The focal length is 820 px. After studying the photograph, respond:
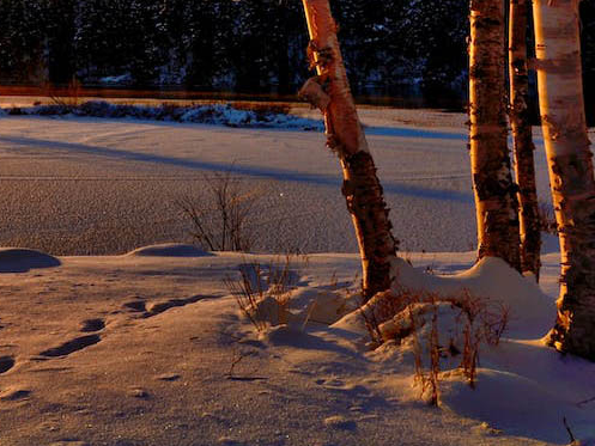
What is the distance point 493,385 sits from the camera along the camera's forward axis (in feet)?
10.5

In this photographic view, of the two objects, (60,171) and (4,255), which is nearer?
(4,255)

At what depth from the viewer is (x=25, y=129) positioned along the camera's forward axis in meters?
19.3

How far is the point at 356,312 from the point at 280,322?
1.42 feet

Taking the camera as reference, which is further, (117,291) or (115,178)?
(115,178)

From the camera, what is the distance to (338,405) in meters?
3.13

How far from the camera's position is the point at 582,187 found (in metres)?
3.51

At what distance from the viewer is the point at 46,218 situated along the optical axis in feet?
30.5

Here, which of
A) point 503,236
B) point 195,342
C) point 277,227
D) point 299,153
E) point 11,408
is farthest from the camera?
point 299,153

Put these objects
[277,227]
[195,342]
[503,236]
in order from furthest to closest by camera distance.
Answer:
[277,227] → [503,236] → [195,342]

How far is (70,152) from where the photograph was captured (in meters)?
15.1

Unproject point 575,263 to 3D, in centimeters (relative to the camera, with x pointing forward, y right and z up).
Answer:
(359, 112, -16)

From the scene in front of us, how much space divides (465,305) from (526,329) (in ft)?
1.97

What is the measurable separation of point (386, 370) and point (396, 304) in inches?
29.5

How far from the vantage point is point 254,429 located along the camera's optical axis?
2.85m

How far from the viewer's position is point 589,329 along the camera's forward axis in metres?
3.61

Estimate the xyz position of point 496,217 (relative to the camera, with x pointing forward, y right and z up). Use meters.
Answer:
(4.88, 1.10, 0.04)

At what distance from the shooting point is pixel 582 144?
3.50 m

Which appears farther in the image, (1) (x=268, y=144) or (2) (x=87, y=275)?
(1) (x=268, y=144)

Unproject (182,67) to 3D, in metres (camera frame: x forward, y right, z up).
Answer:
(71.11, -10.15, 13.68)

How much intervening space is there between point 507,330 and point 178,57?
69120 mm

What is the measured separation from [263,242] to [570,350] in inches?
206

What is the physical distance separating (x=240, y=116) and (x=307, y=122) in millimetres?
1839
